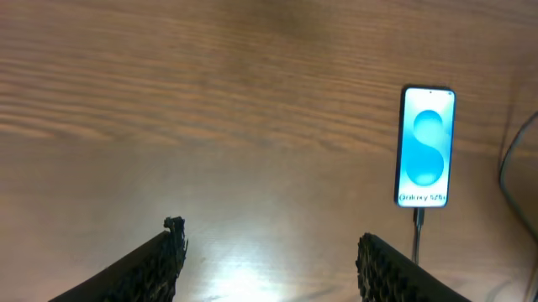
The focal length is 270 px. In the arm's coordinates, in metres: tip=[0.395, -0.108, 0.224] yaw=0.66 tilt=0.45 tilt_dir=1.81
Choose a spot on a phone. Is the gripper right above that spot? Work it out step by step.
Phone: at (429, 101)
Where the gripper would land: (232, 170)
Offset right in the picture ~ 0.255 m
Offset up in the picture ~ 0.090 m
Picture right, in the arm's axes = (cos(yaw), sin(yaw)) = (cos(0.66), sin(0.66)) = (0.790, 0.613)
Picture up, in the arm's axes = (-sin(yaw), cos(yaw)) = (-0.613, 0.790)
Move = offset right * picture right + offset up * picture up = 0.255 * (0.790, 0.613) + 0.090 * (-0.613, 0.790) = (0.146, 0.227) m
New position = tip + move = (0.395, -0.108) + (0.146, 0.227) = (0.541, 0.119) m
Distance to move = sqrt(0.146**2 + 0.227**2) = 0.270 m
Lined up (within 0.02 m)? 0.270 >= 0.02, so no
